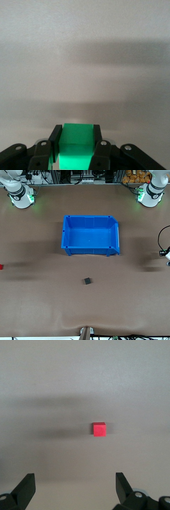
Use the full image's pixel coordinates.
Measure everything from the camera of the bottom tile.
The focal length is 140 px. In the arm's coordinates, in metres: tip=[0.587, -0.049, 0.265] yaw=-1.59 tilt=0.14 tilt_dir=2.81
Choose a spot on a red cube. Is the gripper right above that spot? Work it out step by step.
Red cube: at (99, 429)
Going straight down, the gripper lands at: (84, 423)
Error right in the picture ~ 0.045 m
Error up in the picture ~ -0.010 m
Picture right, in the arm's axes = (cos(yaw), sin(yaw)) = (cos(-1.59), sin(-1.59)) = (-0.019, -1.000)
Picture up, in the arm's axes = (-sin(yaw), cos(yaw)) = (1.000, -0.019)
Move = error right * picture right + error up * picture up = 0.045 * (-0.019, -1.000) + (-0.010) * (1.000, -0.019) = (-0.011, -0.045) m
Target = tip + move = (0.587, -0.049) + (-0.011, -0.045) = (0.576, -0.094) m
Distance to move = sqrt((-0.011)**2 + (-0.045)**2) = 0.046 m
Lined up (within 0.02 m)? 0.046 >= 0.02, so no
